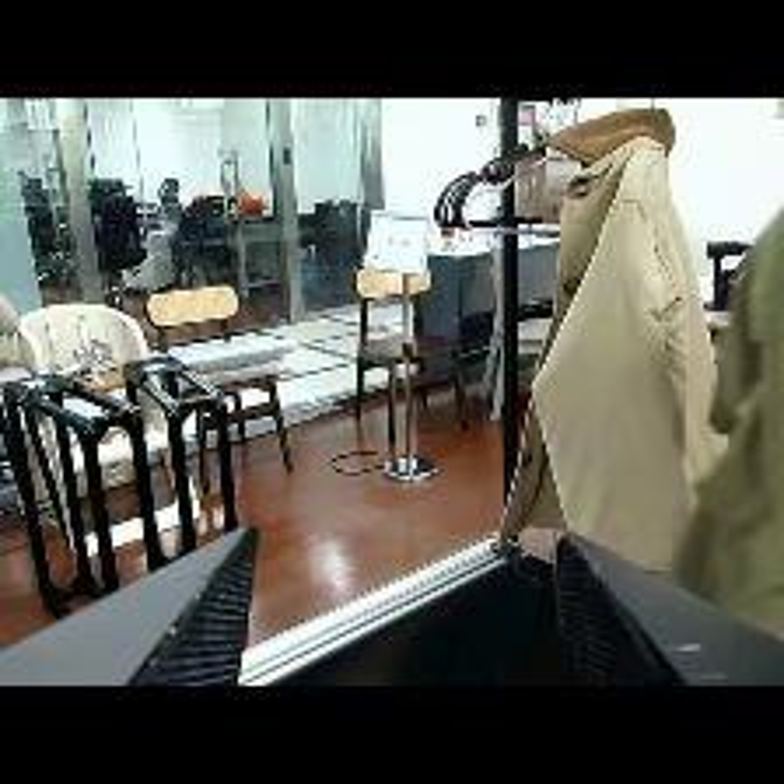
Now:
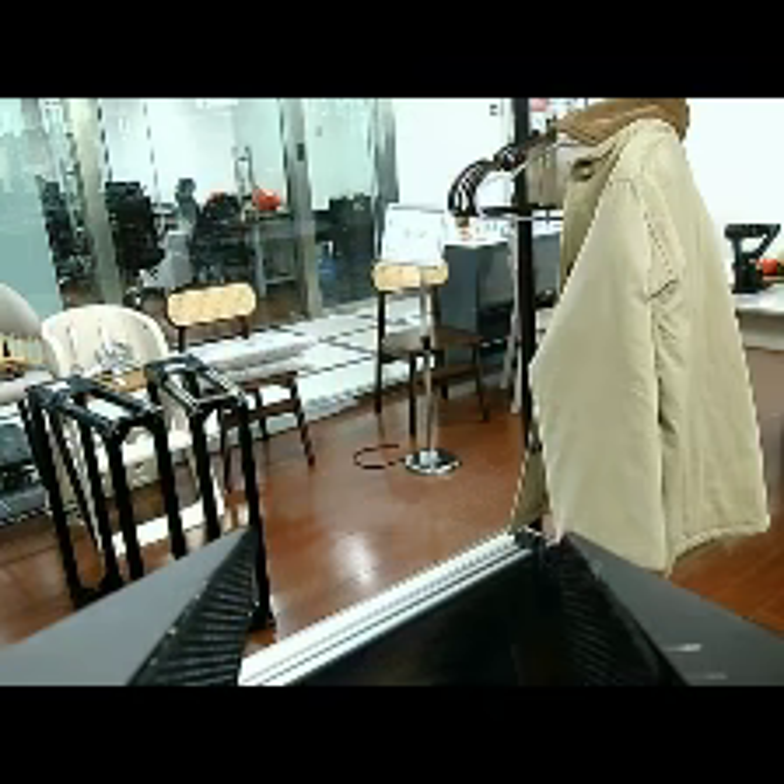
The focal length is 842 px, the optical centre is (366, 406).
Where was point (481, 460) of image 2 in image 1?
[459, 469]
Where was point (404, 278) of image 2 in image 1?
[387, 285]
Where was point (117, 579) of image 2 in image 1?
[89, 579]
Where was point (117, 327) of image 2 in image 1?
[96, 325]
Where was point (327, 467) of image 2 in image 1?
[305, 472]
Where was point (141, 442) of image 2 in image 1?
[117, 442]
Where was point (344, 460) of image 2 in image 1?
[322, 465]
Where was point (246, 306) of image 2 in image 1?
[228, 308]
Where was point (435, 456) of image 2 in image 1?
[414, 464]
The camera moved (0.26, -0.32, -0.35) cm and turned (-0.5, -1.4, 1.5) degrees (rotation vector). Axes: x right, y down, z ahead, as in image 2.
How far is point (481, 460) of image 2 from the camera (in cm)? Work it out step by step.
Same point in image 1: (459, 469)
Lens distortion: small
Corrected for the turn = (459, 469) rotated by (0.5, 1.4, -1.5) degrees = (481, 459)
Shift in y = 459 − 460 = -1 px, too small to triangulate
Depth by eye ≈ 297.9 cm
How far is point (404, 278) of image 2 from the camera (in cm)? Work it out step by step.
Same point in image 1: (387, 285)
Lens distortion: small
Corrected for the turn = (387, 285) rotated by (0.5, 1.4, -1.5) degrees = (404, 277)
Shift in y = 277 − 278 = -1 px, too small to triangulate
Depth by eye ≈ 324.6 cm
